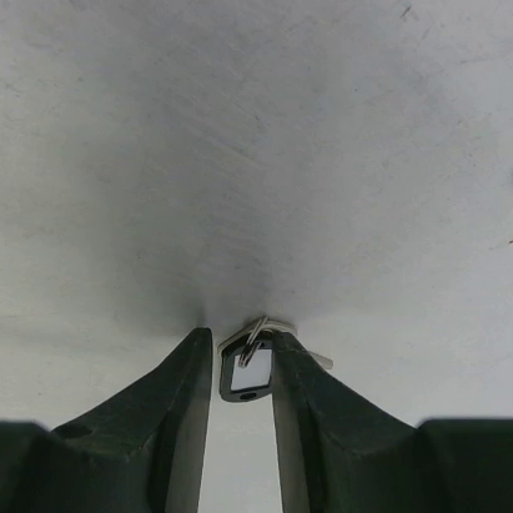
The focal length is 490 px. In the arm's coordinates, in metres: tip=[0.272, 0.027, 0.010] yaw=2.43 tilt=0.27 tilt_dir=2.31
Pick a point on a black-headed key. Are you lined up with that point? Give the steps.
Black-headed key: pixel (244, 368)
Where the gripper would land: (237, 323)
Offset right in the image ≈ 0.002 m
Offset up in the image ≈ -0.025 m
Image right, in the arm's axes = (cos(yaw), sin(yaw)) = (cos(2.43), sin(2.43)) = (-0.757, 0.653)
Image up, in the arm's axes = (-sin(yaw), cos(yaw)) = (-0.653, -0.757)
Move = offset right × image right + offset up × image up = 0.002 × (-0.757, 0.653) + (-0.025) × (-0.653, -0.757) = (0.015, 0.020) m
Goal = tip + move = (0.272, 0.027) + (0.015, 0.020) = (0.287, 0.047) m
Distance to move = √(0.015² + 0.020²) = 0.025 m
Lined up (within 0.02 m)? 0.025 ≥ 0.02, so no
